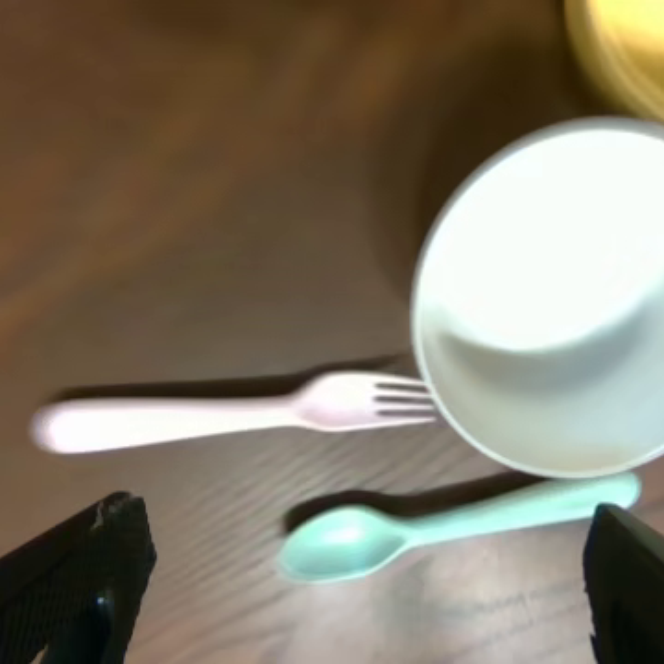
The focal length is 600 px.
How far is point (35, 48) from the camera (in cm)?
21.7
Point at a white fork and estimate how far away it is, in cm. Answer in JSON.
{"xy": [351, 399], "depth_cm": 24.7}
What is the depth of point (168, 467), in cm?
25.6
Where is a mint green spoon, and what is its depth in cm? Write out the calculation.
Location: (347, 543)
Edge pixels: (278, 554), (639, 494)
Size in pixels = √((639 − 278)² + (554 − 494)²) = 366 px
Real size ≈ 16.1 cm
Depth = focal length × real size ÷ size in pixels = 600 × 16.1 ÷ 366 = 26.4 cm
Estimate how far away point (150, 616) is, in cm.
27.2
